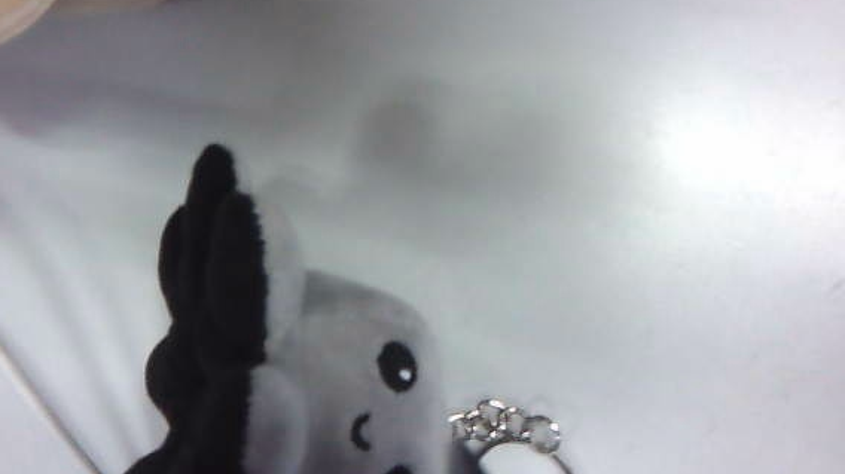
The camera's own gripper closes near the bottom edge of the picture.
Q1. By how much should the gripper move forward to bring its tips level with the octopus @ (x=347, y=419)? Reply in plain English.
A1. The axial distance from the jaws to the octopus @ (x=347, y=419) is 1.4 centimetres.

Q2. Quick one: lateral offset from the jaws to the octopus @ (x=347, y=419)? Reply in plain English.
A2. The lateral offset of the octopus @ (x=347, y=419) from the gripper fingertips is 0.3 centimetres right.

